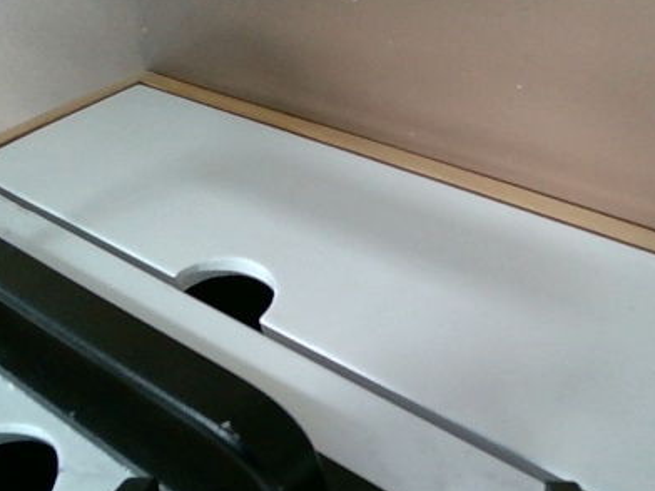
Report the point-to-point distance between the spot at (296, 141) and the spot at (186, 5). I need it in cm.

8.8 cm.

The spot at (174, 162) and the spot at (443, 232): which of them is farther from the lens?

The spot at (174, 162).

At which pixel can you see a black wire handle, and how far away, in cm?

Not found.

